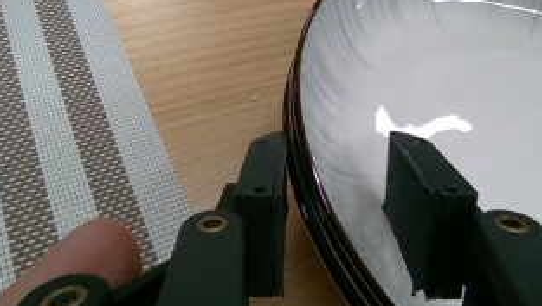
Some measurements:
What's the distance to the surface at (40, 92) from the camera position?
roughly 13.9cm

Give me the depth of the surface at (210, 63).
roughly 16.3cm

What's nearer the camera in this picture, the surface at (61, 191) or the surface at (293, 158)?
the surface at (293, 158)

